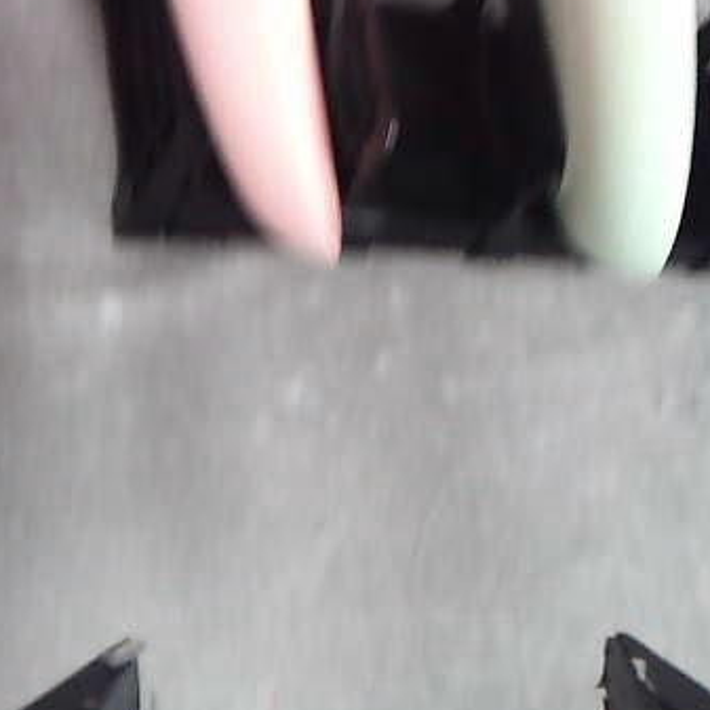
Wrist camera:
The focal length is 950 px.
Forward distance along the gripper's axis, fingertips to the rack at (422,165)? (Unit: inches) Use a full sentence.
Counting only the direction the gripper points, the rack at (422,165) is ahead of the jaw tips by 13.3 in.
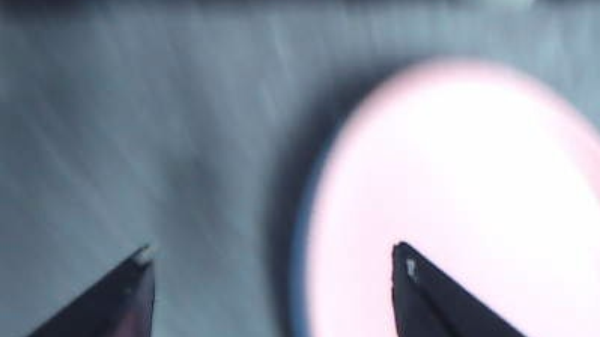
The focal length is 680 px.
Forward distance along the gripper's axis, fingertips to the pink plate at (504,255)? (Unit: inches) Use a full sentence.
Counting only the direction the gripper points, the pink plate at (504,255) is ahead of the jaw tips by 6.7 in.
